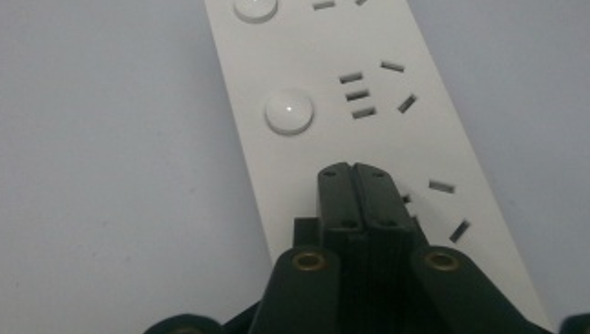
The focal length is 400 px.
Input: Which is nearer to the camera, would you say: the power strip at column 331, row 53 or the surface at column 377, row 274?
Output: The surface at column 377, row 274
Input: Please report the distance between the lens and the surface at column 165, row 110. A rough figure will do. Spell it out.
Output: Sixteen centimetres
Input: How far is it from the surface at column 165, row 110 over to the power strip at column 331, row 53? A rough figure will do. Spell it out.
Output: Seven centimetres
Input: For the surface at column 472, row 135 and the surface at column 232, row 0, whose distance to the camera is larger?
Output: The surface at column 472, row 135
